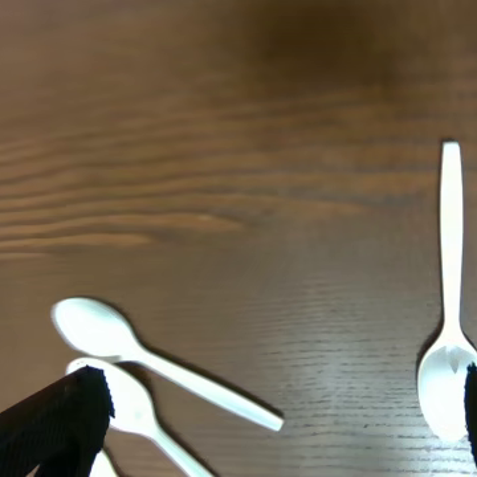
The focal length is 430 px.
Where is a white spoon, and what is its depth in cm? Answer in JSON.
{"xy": [135, 422], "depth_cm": 28.2}
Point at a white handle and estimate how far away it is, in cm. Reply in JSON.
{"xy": [179, 375], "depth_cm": 27.4}
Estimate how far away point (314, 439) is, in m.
0.263
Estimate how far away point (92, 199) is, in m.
0.277
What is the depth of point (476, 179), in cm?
23.3
